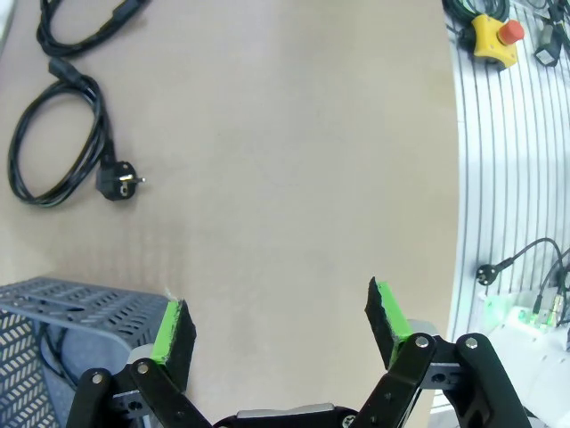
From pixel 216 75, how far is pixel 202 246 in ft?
0.57

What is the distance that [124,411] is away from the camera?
8.5 centimetres

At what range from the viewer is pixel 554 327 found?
0.39 metres

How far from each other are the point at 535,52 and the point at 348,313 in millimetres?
630

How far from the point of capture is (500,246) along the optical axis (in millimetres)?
473

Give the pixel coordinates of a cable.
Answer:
[116,185]

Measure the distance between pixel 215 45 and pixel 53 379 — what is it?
0.46 metres

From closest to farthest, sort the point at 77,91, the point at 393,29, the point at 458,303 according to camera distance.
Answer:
the point at 77,91 → the point at 393,29 → the point at 458,303

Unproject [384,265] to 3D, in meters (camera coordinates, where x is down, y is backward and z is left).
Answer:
(0.048, -0.320, -0.101)

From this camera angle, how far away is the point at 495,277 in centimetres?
44.3

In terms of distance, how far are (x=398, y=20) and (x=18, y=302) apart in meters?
0.48

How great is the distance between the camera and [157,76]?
297 millimetres

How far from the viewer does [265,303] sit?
1.039ft

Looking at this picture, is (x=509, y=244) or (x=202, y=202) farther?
(x=509, y=244)

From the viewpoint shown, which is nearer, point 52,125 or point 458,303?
point 52,125

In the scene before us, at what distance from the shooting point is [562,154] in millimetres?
470

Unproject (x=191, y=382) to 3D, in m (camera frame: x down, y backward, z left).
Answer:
(0.184, -0.319, 0.106)

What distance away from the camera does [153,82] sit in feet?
0.98
